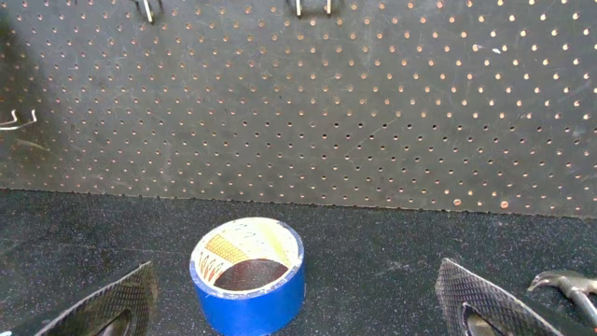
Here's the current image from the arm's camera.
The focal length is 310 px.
Please give distance of the point at <369, 206> from the point at <181, 49>.
a. 606 mm
b. 57 mm
c. 126 mm
d. 277 mm

d

Find the depth of the point at <411, 289>.
a. 153 mm
b. 86 mm
c. 49 mm
d. 269 mm

d

What is the depth value of the point at <181, 49>?
a. 192 mm
b. 323 mm

b

So how far away from us is the point at <25, 273> in this picture?
a. 301 mm
b. 480 mm

a

Quick one: depth of the point at <242, 89>?
a. 332 mm
b. 703 mm

a

Depth to the point at <141, 73>, please.
a. 103 mm
b. 621 mm
c. 187 mm
d. 341 mm

d

depth from camera for the point at <369, 206>
a. 848 mm
b. 246 mm
c. 561 mm
d. 371 mm

d

